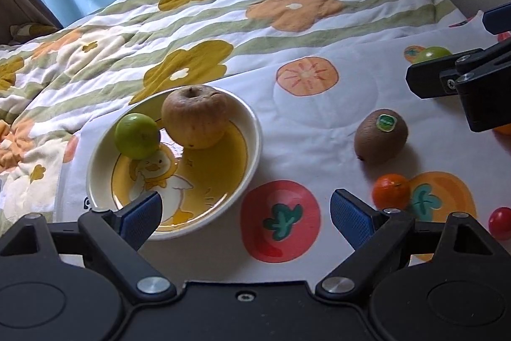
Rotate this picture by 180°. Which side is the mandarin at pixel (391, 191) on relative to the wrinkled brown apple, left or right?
Left.
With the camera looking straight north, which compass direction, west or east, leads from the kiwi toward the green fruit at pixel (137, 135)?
West.
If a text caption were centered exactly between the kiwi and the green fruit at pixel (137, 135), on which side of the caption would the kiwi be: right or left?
Right.
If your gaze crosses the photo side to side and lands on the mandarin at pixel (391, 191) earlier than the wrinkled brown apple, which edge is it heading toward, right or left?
Left.
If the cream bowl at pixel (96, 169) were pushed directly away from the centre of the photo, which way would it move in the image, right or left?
Left.
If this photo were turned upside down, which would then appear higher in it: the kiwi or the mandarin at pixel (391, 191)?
The mandarin.
